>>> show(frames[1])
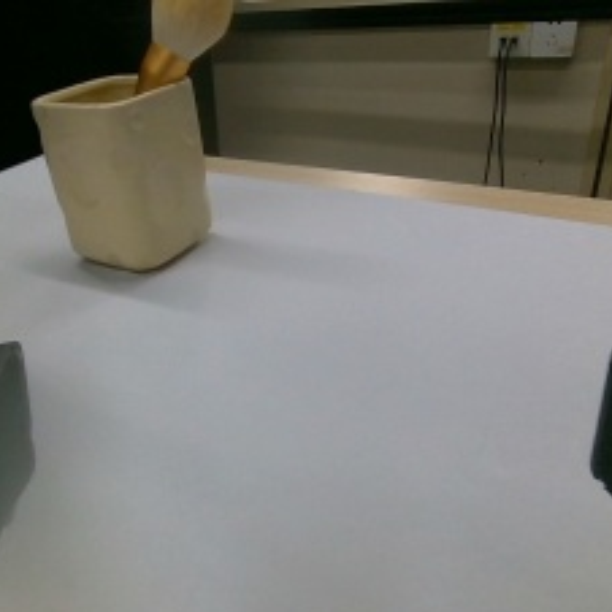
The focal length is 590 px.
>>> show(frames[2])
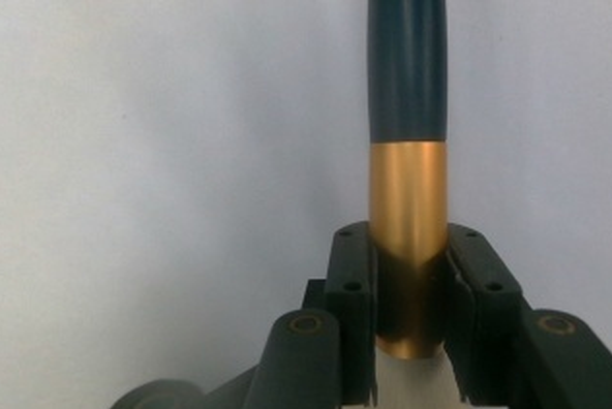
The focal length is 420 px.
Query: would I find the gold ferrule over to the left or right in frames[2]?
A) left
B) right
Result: B
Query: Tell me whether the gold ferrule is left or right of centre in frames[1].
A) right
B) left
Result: B
